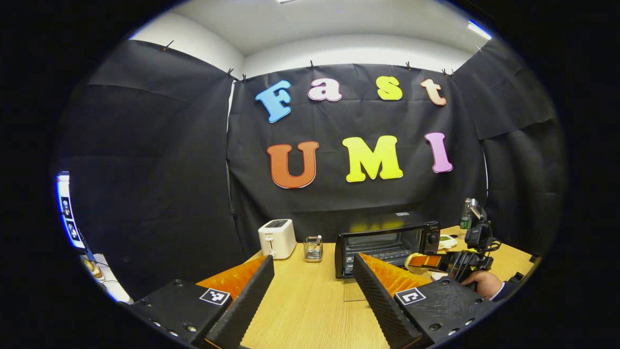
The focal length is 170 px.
The white toaster at pixel <277, 238> closer than 100 centimetres to the lens? Write 1 for yes and 0 for no.
1
Compute the depth of the spot at pixel <264, 103> in camera coordinates. Round it.
Roughly 105 centimetres.
depth of the spot at pixel <205, 283>
Round it.
Roughly 7 centimetres.
Roughly how far is the white toaster at pixel <277, 238> from the oven at pixel <385, 243> in the actual scene? Round it.
Roughly 43 centimetres.
How far from the camera would you say the oven at pixel <385, 243> is? Round it.
Roughly 59 centimetres.
